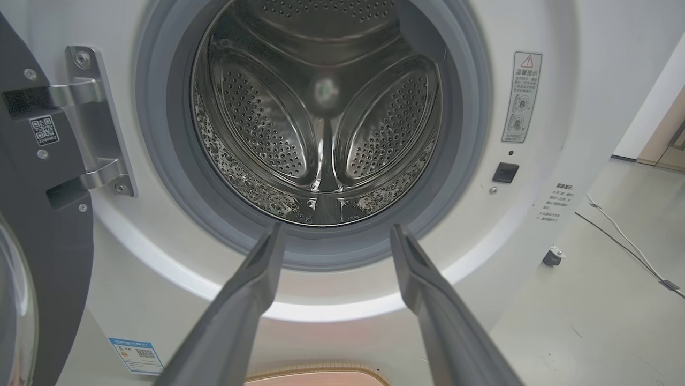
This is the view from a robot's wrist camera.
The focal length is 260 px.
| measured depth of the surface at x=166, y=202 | 27 cm. |
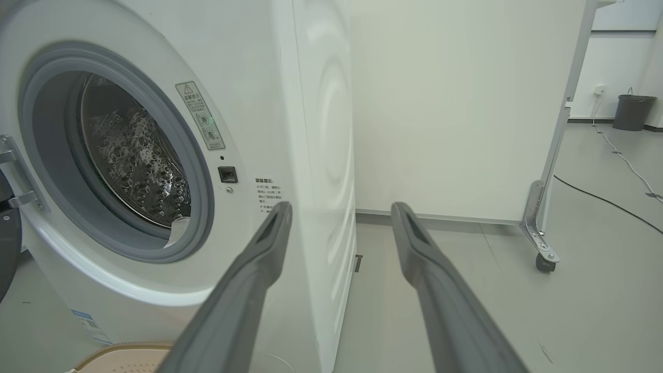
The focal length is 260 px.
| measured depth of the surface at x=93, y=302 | 50 cm. |
